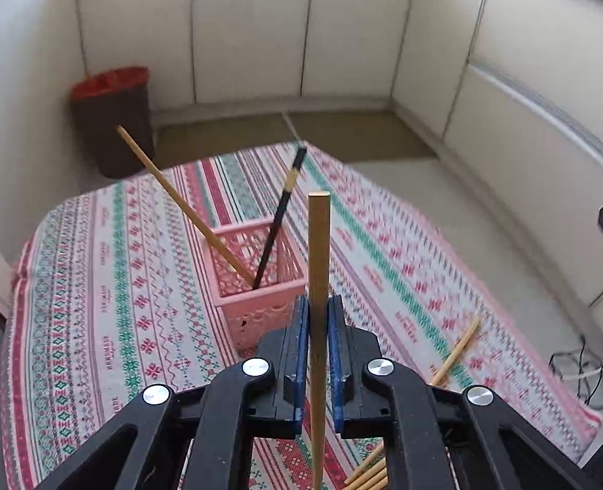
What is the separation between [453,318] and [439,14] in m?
1.027

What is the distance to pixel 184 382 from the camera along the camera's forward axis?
27.2 centimetres

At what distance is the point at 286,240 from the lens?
27.6 centimetres

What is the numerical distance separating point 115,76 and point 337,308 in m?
1.093

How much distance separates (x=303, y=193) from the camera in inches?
18.41

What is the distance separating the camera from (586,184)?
0.505m

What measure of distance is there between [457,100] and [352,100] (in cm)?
48.0

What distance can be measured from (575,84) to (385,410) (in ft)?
2.672

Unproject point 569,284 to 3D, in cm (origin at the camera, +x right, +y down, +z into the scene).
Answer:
(67.3, 11.3, 59.8)

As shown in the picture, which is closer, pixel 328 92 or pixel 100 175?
pixel 100 175

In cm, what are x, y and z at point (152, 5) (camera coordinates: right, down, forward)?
(-49.4, -74.9, 72.5)

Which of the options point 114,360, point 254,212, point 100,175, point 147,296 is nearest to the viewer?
point 114,360

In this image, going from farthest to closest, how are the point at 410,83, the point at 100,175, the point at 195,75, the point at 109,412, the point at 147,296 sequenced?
the point at 410,83, the point at 195,75, the point at 100,175, the point at 147,296, the point at 109,412

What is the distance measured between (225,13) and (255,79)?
28.0cm

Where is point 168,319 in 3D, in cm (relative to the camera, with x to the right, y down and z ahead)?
(-14.3, 8.0, 31.6)

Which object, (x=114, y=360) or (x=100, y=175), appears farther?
(x=100, y=175)

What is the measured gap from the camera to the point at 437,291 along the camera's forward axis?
36.2 cm

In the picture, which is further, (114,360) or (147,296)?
(147,296)

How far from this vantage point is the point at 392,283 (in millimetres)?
369

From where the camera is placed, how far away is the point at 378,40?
1.029 metres

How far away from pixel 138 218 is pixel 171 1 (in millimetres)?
825

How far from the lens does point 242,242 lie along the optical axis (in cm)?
28.5

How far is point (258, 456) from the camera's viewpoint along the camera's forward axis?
23.2 cm
